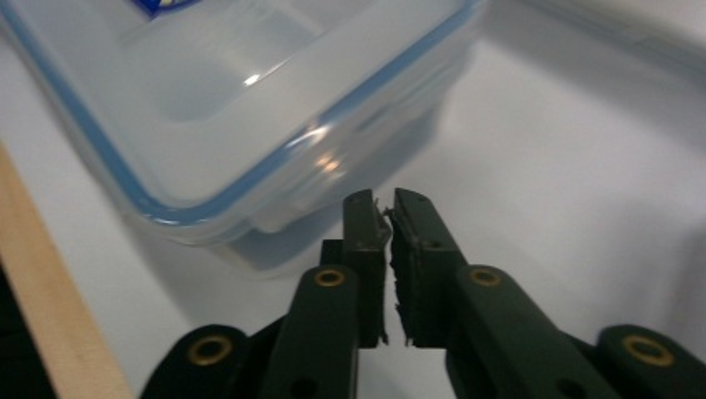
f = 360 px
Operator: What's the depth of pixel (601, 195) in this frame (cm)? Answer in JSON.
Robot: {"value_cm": 14.7}
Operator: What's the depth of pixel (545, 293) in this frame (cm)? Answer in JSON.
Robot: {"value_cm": 13.3}
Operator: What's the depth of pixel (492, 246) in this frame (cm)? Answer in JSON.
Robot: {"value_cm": 14.2}
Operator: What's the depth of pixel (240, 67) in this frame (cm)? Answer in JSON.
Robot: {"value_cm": 19.2}
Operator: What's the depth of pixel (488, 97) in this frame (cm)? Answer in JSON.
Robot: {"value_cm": 17.4}
